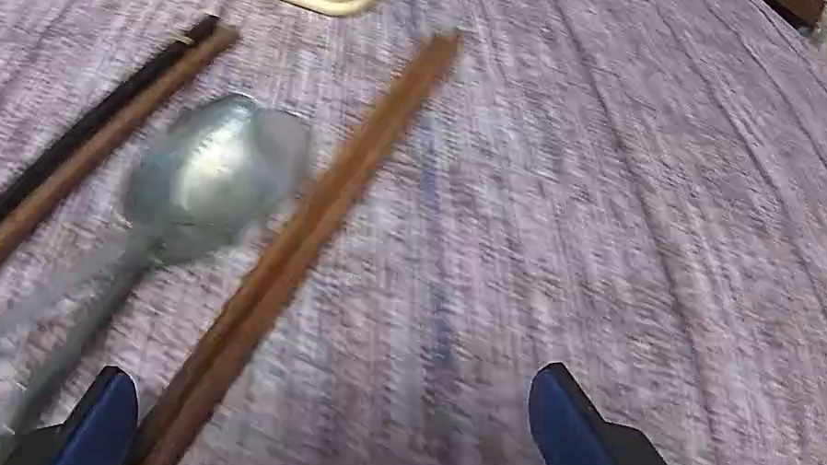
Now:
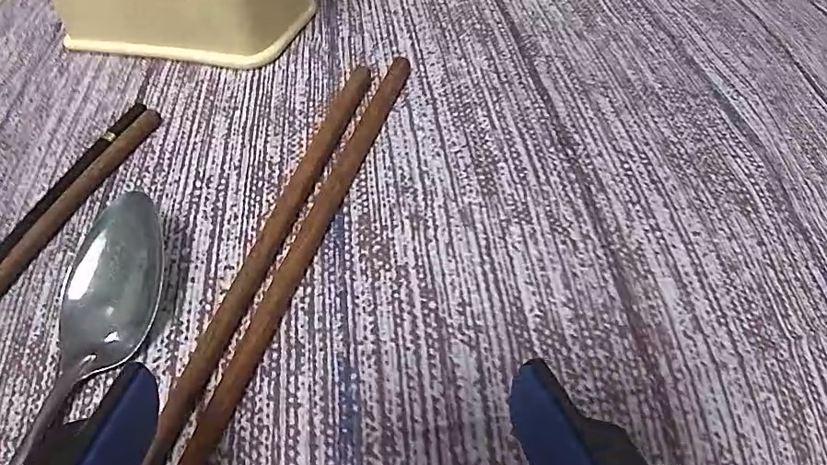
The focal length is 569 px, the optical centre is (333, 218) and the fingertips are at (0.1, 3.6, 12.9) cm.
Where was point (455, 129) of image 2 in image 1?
[528, 111]
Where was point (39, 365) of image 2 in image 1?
[102, 249]
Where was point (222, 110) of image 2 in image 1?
[308, 45]
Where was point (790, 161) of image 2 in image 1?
[796, 206]
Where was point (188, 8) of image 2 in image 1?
out of view
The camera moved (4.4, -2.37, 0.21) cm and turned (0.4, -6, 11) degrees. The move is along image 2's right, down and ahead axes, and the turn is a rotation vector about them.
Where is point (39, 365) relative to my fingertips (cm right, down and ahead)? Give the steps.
In image 1: (102, 249)
Lens distortion: too large to triangulate
Depth ≈ 15.2 cm
Right of the camera ≈ -8.9 cm
Down from the camera ≈ 4.5 cm
From the fingertips = (right, down, depth) − fingertips = (-8.9, 4.5, 15.2) − (0.1, 3.6, 12.9) = (-9.0, 0.9, 2.3) cm
If I closed now, would that point be between the fingertips? no
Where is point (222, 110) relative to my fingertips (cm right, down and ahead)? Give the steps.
In image 1: (308, 45)
Lens distortion: small
Corrected for the turn = (308, 45) rotated by (-0.4, 6, -11) degrees = (335, 52)
Parallax in x = 335 − 222 = 113 px
Pixels from centre = 335 − 333 = 2 px
Depth = (focal length × move right − pixels from centre × move ahead) / parallax = (569 × 4.4 − 2 × 0.21) / 113 = (2503.6 − 0.42) / 113 = 2503.18 / 113 = 22.2 cm
Right of the camera = (x − centre x) × depth / focal length = (222 − 333) × 22.2 / 569 = -4.3 cm
Down from the camera = (y − centre y) × depth / focal length = (110 − 218) × 22.2 / 569 = -4.2 cm
From the fingertips = (right, down, depth) − fingertips = (-4.3, -4.2, 22.2) − (0.1, 3.6, 12.9) = (-4.4, -7.8, 9.3) cm
If I closed now, would that point be between the fingertips? no
